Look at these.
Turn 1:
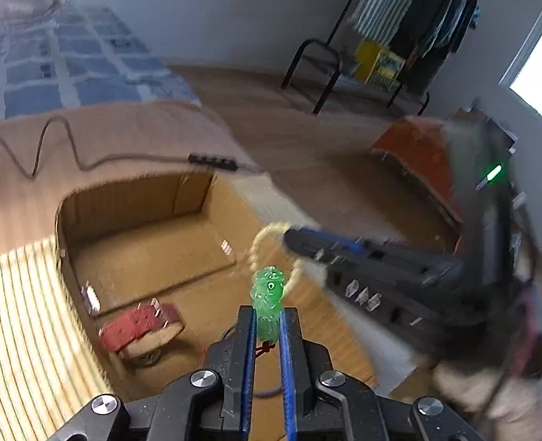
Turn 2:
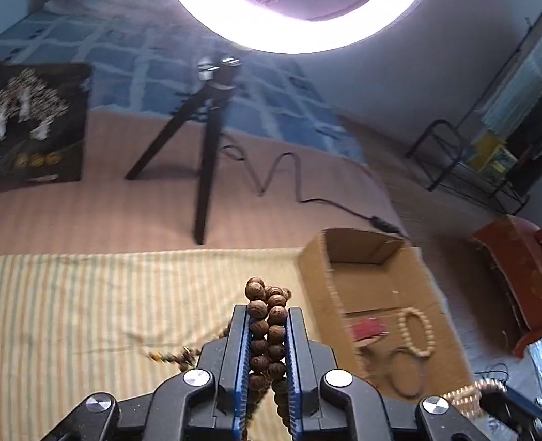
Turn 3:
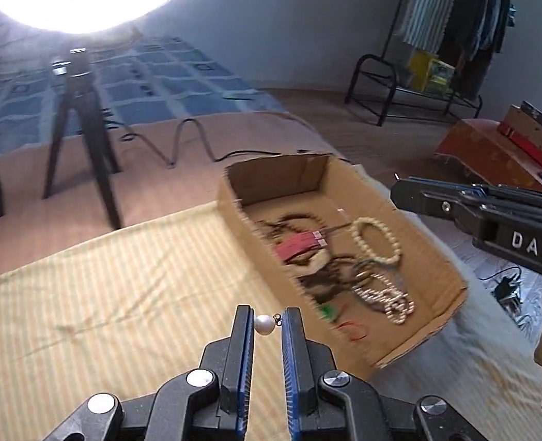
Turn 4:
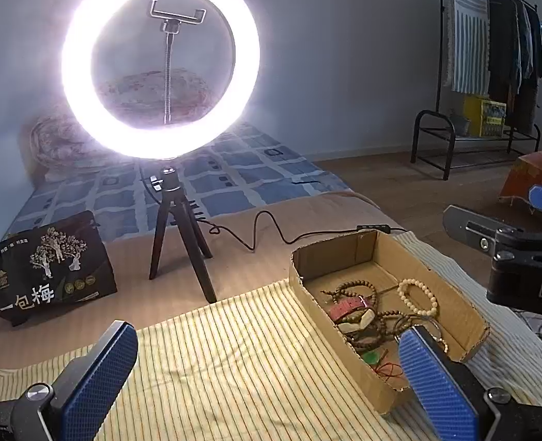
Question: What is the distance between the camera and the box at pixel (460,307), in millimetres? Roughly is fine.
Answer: 359 mm

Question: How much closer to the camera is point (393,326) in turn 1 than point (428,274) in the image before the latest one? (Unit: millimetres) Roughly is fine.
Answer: 205 mm

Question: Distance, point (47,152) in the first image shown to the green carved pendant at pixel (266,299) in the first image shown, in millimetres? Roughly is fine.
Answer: 379 mm

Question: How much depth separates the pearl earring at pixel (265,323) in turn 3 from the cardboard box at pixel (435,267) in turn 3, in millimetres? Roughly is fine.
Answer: 177 mm

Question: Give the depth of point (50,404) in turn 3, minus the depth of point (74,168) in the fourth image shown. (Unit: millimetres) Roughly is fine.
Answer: -860 mm

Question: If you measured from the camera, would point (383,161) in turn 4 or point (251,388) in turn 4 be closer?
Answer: Point (251,388) in turn 4

